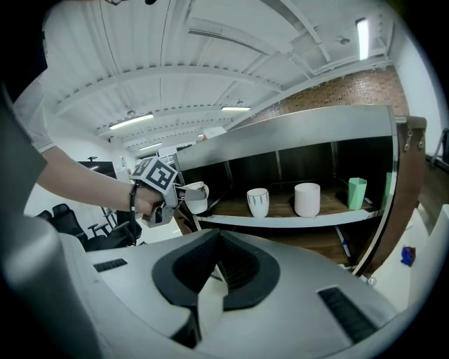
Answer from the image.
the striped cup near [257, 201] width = 7cm
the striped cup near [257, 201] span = 11cm
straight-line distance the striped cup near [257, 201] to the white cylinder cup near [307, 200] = 16cm
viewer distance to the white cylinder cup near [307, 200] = 27cm
